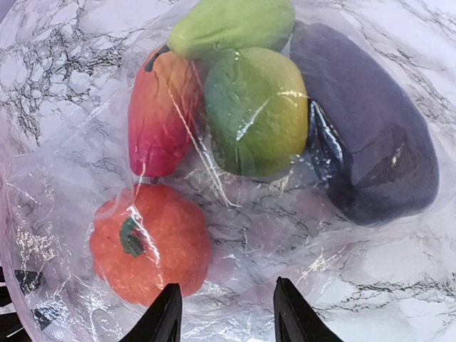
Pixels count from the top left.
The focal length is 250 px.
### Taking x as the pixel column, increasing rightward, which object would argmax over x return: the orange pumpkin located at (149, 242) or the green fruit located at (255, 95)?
the green fruit

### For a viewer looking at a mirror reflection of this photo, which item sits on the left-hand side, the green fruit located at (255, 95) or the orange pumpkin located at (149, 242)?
the green fruit

